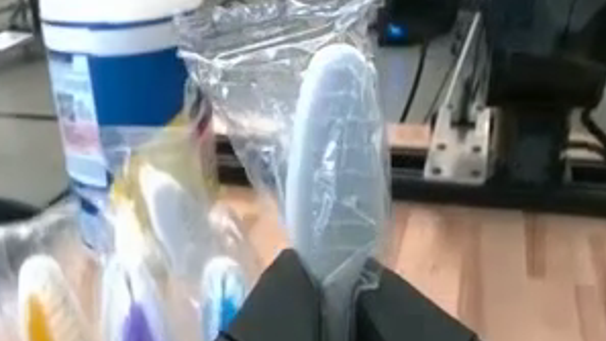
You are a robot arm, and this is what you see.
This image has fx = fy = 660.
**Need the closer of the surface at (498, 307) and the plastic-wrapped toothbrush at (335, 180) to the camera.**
the plastic-wrapped toothbrush at (335, 180)

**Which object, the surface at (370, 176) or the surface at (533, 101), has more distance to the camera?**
the surface at (533, 101)

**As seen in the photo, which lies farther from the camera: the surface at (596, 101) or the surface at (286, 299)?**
the surface at (596, 101)

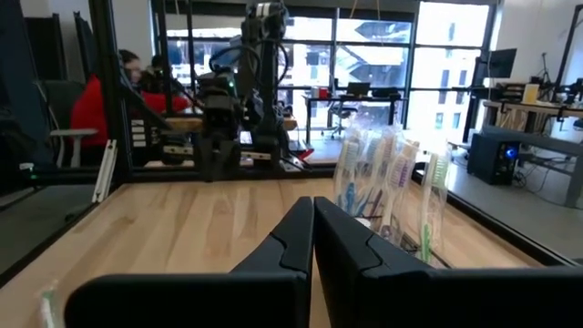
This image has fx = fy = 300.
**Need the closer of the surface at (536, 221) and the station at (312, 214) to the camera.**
the station at (312, 214)

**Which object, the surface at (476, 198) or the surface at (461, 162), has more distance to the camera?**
the surface at (461, 162)

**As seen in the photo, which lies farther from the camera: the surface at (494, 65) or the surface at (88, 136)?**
the surface at (494, 65)

